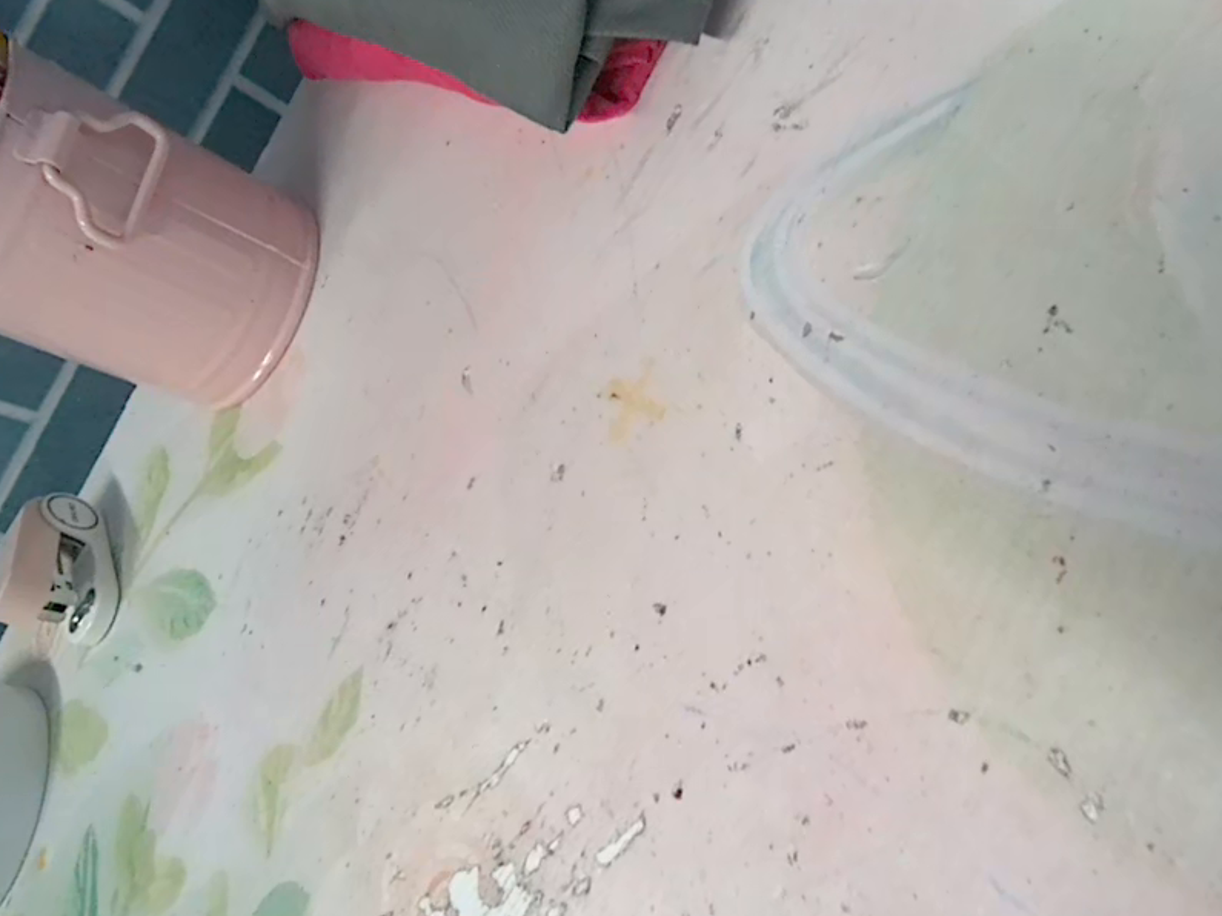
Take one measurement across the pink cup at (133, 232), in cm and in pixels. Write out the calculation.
Physical span ~ 8.5 cm
Edge pixels: (70, 358), (182, 138)
Apparent span = sqrt((182 - 70)**2 + (358 - 138)**2) = 247 px
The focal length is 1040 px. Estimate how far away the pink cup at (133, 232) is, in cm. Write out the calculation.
Distance from the camera = focal length * physical span / apparent span = 1040 * 8.5 / 247 = 35.8 cm
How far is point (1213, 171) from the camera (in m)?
0.212
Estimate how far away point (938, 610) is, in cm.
21.8
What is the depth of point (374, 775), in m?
0.303
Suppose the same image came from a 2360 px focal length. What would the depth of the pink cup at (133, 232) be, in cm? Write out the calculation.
Distance from the camera = focal length * physical span / apparent span = 2360 * 8.5 / 247 = 81.2 cm
